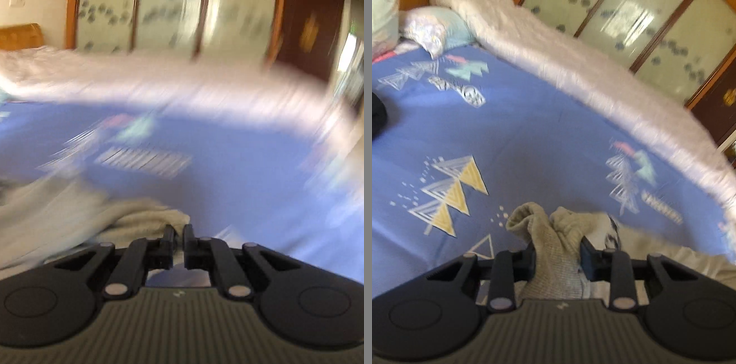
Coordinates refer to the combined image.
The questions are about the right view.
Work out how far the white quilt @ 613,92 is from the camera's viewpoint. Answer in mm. roughly 709mm
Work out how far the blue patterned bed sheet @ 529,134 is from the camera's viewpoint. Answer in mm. roughly 412mm
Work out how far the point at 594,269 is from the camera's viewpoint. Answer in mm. roughly 96mm
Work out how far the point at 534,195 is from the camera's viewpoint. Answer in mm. roughly 321mm
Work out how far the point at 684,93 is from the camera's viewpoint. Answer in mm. roughly 1684mm
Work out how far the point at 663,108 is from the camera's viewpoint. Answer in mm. roughly 955mm
